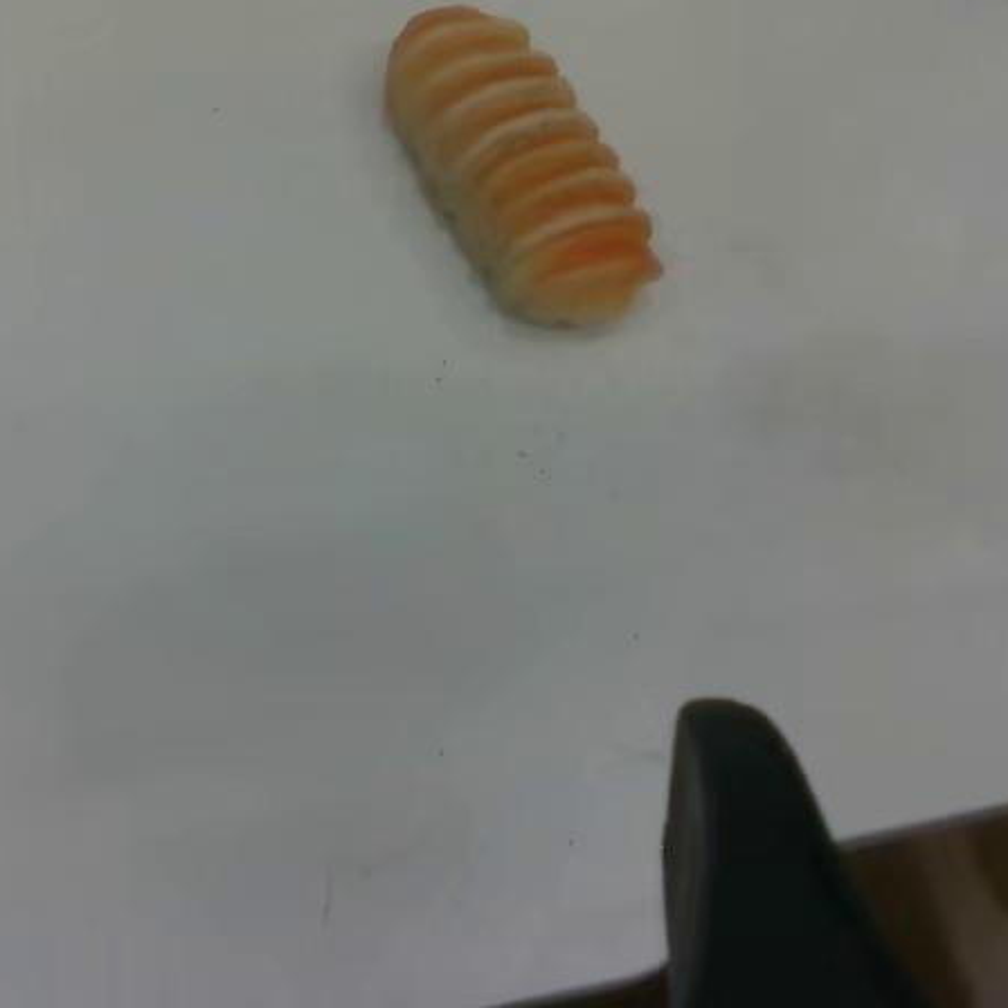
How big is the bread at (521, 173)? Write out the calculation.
Physical size ≈ 13.9 cm
Opposite edges: (417, 16), (615, 316)
Size in pixels = √((615 − 417)² + (316 − 16)²) = 359 px
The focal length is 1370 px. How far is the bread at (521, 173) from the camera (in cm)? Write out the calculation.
Distance from the camera = focal length × physical size ÷ size in pixels = 1370 × 13.9 ÷ 359 = 53.0 cm
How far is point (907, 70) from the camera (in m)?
0.557
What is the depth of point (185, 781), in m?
0.418
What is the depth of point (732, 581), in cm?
45.2
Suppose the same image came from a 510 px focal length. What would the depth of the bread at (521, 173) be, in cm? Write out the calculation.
Distance from the camera = focal length × physical size ÷ size in pixels = 510 × 13.9 ÷ 359 = 19.7 cm
